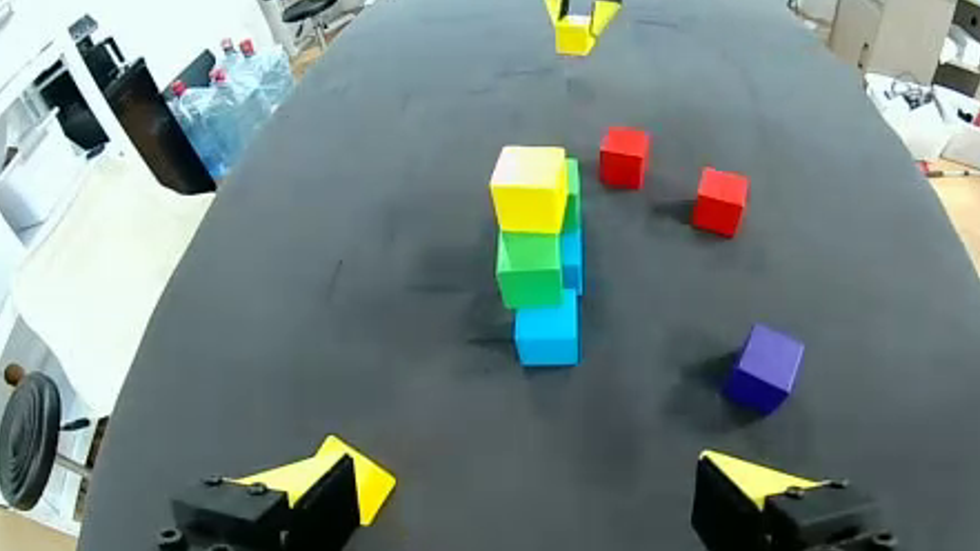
If a printer prints this photo starting from its top edge, which of the red cube at <721, 198> or the blue cube at <543, 332> gets printed first? the red cube
To guide a person at the camera from the green cube at <530, 256> to the red cube at <721, 198>, do I say go left or right? right
If a tool must reach the red cube at <721, 198> from the side facing the blue cube at <543, 332>, is that right or left, from the camera's view? left
If an outpainting tool extended the scene outward past the yellow cube at <530, 176>, away from the purple cube at <765, 367>, which border would grow, right or left? left
Looking at a see-through print of this image from behind, is the yellow cube at <530, 176> to the right or left of the purple cube at <765, 367>? right
